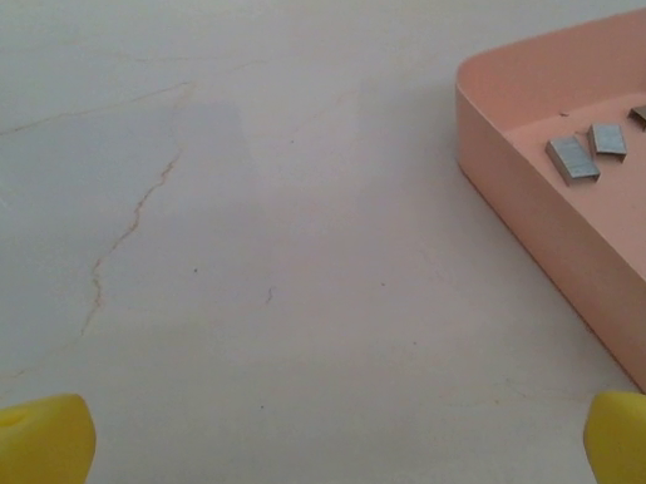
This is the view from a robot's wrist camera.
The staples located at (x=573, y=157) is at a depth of 21.0 centimetres.
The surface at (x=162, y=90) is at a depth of 28.2 centimetres.
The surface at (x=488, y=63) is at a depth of 20.4 centimetres.
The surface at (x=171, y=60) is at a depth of 30.3 centimetres.
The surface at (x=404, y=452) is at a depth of 14.8 centimetres.
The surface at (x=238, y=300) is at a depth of 18.7 centimetres.
